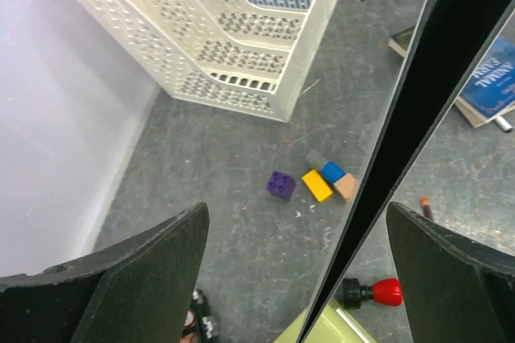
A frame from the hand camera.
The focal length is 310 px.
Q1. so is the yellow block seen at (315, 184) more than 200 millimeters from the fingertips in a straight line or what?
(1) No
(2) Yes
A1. 2

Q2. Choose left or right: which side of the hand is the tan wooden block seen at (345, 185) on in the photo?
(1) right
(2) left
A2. 1

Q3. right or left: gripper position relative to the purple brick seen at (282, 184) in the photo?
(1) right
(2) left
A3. 1

